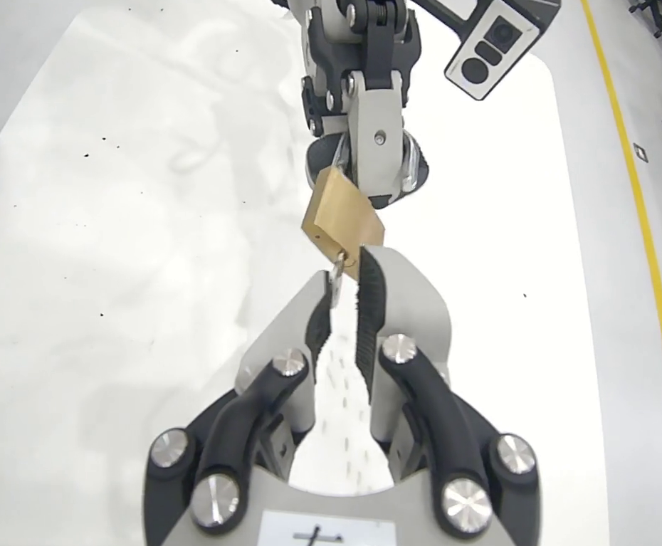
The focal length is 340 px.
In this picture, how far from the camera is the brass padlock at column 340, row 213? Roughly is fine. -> 14 cm
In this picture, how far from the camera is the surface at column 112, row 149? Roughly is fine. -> 28 cm
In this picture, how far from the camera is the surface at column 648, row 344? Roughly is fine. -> 149 cm
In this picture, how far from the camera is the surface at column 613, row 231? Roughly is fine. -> 167 cm
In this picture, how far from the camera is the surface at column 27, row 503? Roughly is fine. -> 19 cm
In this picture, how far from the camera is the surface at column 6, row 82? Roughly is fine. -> 93 cm
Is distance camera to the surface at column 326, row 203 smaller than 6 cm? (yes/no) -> no
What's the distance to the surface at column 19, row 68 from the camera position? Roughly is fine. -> 95 cm
